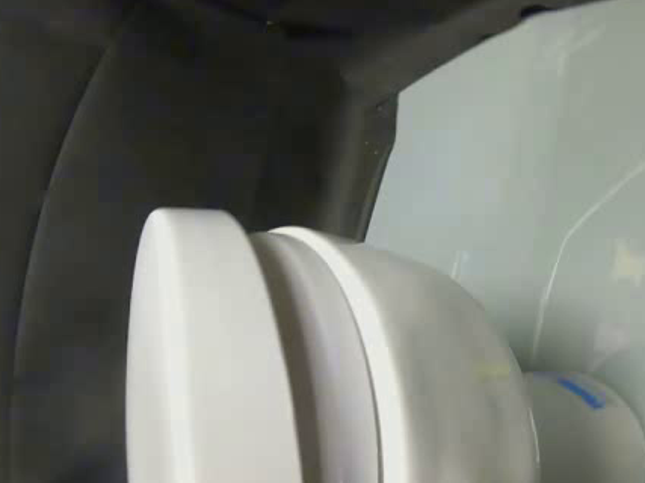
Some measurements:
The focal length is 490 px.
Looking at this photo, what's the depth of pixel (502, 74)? 28.5 in
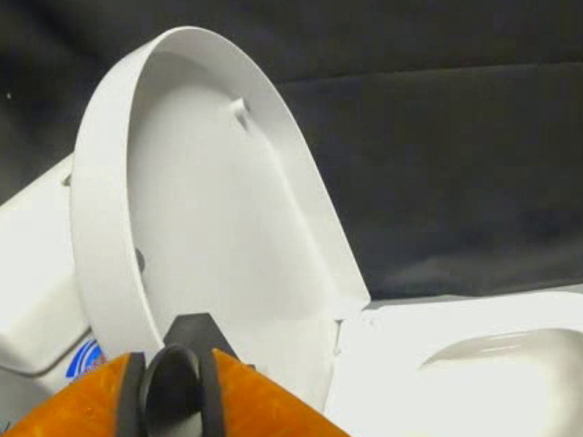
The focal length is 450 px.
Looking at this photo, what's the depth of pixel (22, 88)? 34.4 in
